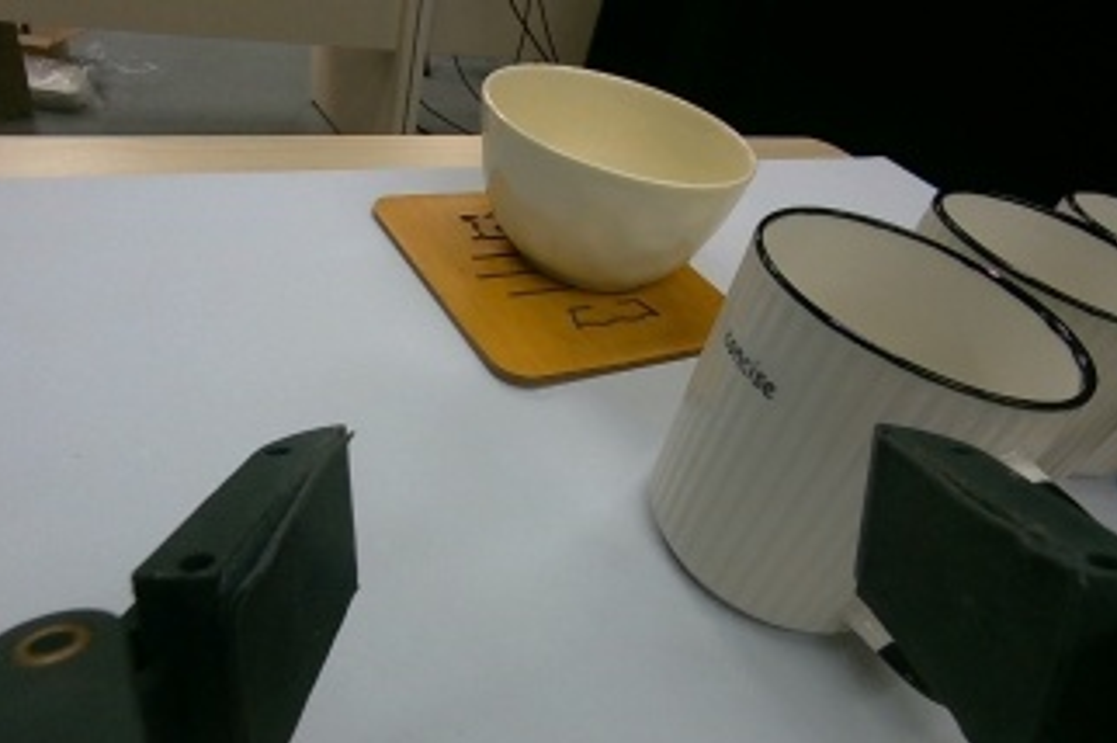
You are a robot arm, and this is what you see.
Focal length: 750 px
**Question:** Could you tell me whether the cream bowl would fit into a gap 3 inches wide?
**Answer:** no

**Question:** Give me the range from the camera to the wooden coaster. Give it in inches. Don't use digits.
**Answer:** twelve inches

